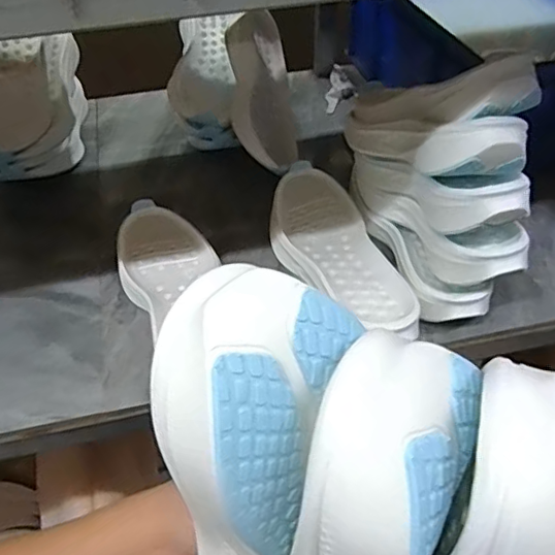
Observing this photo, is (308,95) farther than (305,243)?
Yes

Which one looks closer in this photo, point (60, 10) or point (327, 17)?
point (60, 10)

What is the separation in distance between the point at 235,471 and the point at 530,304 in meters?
0.530

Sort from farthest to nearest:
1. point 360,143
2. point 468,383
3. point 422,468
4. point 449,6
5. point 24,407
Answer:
point 449,6
point 360,143
point 24,407
point 468,383
point 422,468

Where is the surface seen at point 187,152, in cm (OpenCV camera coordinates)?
(-13.4, -18.6, 86.0)

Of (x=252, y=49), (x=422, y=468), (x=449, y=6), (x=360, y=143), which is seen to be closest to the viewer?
(x=422, y=468)

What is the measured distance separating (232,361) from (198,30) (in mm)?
778

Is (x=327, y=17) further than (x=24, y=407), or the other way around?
(x=327, y=17)

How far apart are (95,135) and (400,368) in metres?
0.837

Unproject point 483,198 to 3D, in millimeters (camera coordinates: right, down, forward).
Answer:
(179, -69, 512)

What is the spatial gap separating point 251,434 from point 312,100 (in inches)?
33.05

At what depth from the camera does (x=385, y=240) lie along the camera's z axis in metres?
0.714

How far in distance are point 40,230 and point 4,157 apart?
0.107 metres

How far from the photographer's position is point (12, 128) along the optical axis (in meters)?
0.754

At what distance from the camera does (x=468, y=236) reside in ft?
1.926

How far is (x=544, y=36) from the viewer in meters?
0.961

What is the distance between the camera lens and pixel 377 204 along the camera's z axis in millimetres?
691

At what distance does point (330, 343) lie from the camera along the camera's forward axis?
0.217m

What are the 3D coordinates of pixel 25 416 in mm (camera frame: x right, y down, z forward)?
(-239, 132, 552)

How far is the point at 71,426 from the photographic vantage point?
1.823 ft

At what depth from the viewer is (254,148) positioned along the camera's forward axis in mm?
793

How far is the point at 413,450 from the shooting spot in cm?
18.4

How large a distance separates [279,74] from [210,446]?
0.751 m
